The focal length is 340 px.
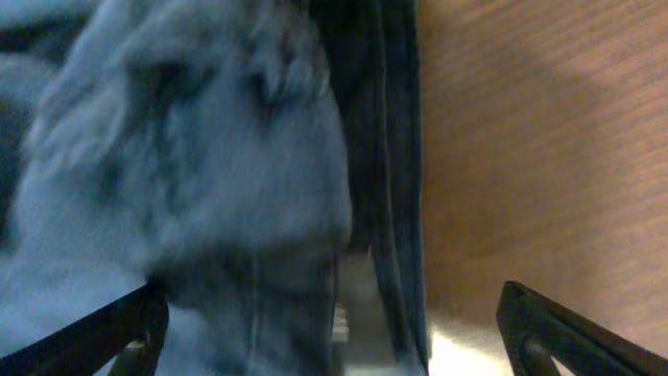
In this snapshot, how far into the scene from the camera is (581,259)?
101 millimetres

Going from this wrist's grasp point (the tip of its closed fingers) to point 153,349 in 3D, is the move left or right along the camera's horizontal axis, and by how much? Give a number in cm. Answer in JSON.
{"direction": "left", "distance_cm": 4.7}

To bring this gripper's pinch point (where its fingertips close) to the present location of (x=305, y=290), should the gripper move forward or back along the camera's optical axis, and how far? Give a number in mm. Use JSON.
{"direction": "forward", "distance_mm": 24}

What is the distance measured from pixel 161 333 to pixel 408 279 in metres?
0.077

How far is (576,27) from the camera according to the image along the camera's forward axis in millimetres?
103

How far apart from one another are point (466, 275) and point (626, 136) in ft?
0.205

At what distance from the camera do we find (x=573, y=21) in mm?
103

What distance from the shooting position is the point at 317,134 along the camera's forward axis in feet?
0.381

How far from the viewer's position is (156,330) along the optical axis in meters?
0.092

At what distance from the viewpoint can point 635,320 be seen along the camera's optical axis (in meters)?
0.097

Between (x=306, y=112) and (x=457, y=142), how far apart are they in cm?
5.2

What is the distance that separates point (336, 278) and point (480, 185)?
0.190 feet

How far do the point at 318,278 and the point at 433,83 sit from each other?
78 millimetres

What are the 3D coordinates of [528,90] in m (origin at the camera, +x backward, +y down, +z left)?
(-0.106, -0.030, -0.063)

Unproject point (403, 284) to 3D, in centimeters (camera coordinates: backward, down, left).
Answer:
(-11.4, 3.3, -2.4)

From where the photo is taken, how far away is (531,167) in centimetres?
10.6

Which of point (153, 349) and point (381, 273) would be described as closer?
point (153, 349)

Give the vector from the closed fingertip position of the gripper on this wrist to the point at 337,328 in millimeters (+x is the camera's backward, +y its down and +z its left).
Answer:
(-25, 15, -3)

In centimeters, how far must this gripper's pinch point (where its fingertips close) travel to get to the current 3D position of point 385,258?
3.0

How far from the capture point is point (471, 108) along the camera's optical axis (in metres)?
0.111

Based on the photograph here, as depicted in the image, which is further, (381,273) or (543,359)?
(381,273)

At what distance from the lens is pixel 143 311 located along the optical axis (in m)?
0.086

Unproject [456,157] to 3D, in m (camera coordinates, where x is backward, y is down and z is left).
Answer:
(-0.112, -0.010, -0.042)

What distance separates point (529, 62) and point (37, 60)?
0.616ft

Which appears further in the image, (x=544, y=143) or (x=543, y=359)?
(x=544, y=143)
